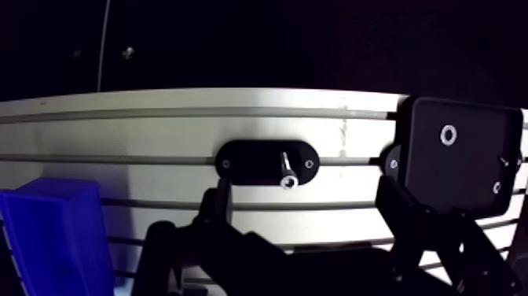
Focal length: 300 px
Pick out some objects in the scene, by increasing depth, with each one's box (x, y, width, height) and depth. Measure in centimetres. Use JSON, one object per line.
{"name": "silver metal bolt", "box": [280, 152, 19, 38], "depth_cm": 26.0}
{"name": "silver metal bolt", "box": [121, 46, 14, 14], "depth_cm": 28.6}
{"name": "black oval mount", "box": [214, 140, 106, 46], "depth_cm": 29.9}
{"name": "silver metal bolt", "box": [440, 125, 17, 21], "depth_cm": 29.9}
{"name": "black plastic tray", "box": [396, 98, 127, 121], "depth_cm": 30.5}
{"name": "blue plastic bin", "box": [0, 178, 114, 118], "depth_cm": 31.8}

